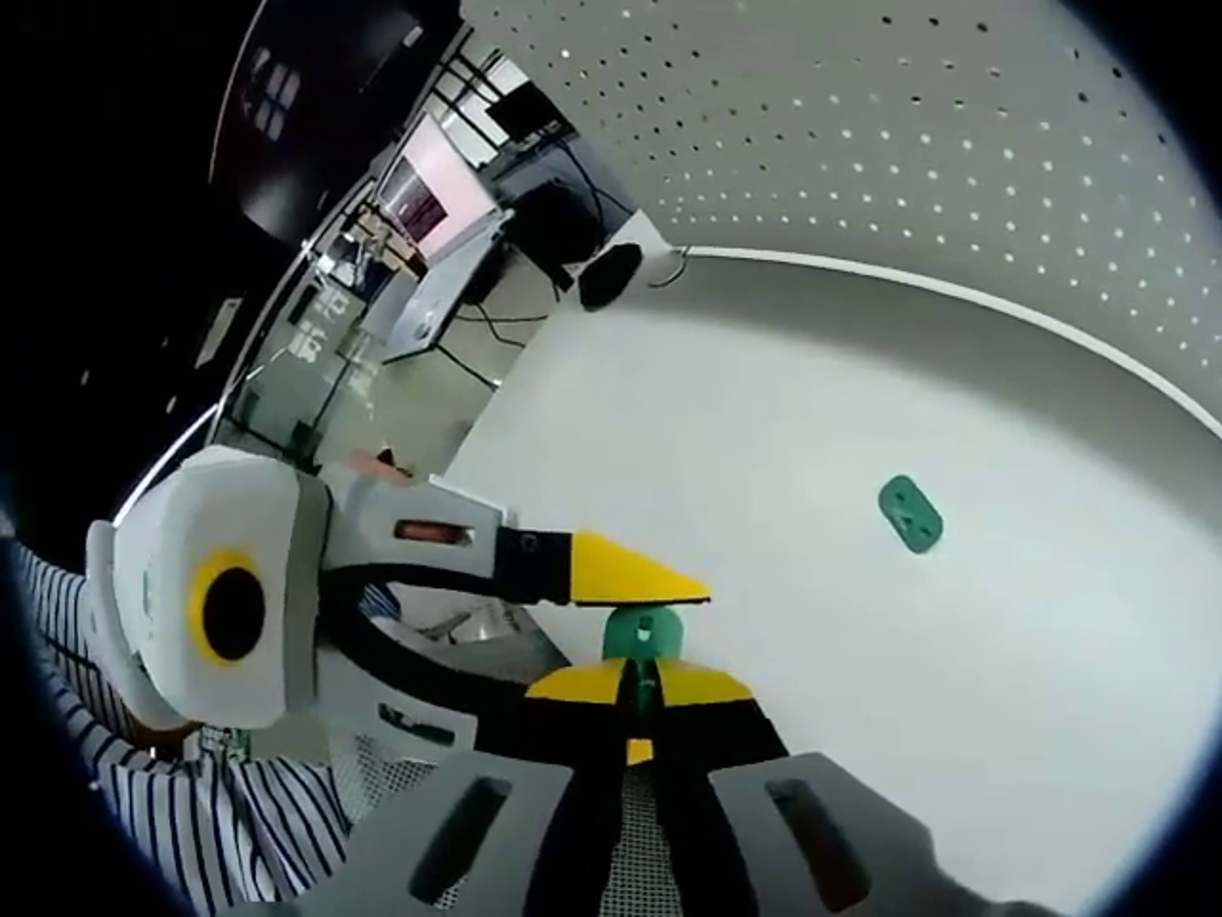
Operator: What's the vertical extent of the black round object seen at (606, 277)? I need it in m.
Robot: 0.022 metres
